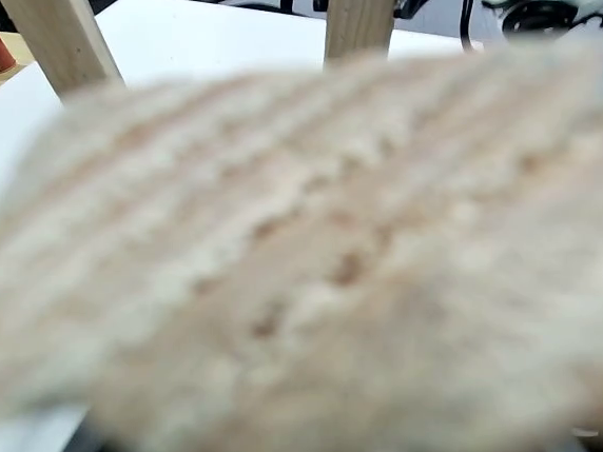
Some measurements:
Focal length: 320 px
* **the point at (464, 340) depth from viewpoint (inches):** 2
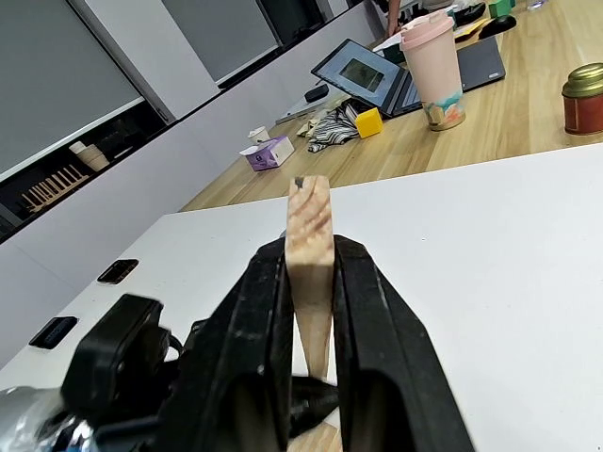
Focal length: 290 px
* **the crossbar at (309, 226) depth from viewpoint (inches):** 3
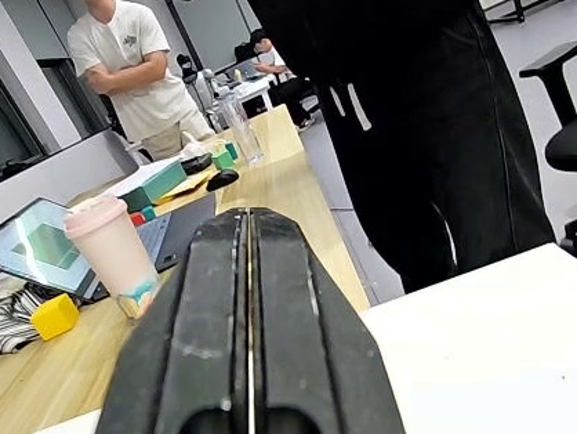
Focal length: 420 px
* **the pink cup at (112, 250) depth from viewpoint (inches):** 21
